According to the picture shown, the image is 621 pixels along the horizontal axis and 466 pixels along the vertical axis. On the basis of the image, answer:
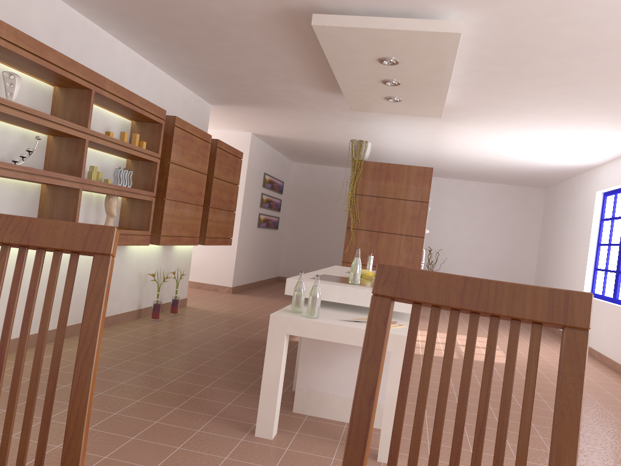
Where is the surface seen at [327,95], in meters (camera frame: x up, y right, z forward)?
(1.40, 0.18, 5.47)

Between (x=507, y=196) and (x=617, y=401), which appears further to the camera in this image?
(x=507, y=196)

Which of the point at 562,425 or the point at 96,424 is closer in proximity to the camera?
the point at 562,425

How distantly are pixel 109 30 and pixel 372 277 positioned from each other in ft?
9.40

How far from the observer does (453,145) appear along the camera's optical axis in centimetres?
722

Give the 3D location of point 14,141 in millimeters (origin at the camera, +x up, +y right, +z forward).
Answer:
(584, -1891, 3440)

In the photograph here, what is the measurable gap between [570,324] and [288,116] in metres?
6.20

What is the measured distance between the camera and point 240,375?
12.8 ft

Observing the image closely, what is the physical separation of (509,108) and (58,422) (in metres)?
4.50

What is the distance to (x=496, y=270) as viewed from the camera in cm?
1045

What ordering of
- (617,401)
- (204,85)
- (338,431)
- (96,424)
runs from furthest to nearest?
1. (204,85)
2. (617,401)
3. (338,431)
4. (96,424)

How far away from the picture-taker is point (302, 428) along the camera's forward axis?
301 cm

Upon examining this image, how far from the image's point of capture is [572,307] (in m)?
0.80

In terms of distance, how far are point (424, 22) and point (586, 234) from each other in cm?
557

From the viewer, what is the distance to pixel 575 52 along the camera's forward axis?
3558 millimetres

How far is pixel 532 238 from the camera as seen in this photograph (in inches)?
407

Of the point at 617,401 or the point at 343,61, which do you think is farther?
the point at 617,401

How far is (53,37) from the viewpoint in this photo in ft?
12.4

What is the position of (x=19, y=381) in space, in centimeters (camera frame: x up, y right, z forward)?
(-27, -53, 97)

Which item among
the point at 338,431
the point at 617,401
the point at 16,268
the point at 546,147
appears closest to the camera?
the point at 16,268

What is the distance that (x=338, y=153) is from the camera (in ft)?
30.4

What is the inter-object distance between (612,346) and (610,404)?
1939 mm

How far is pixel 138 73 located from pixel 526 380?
15.8 feet
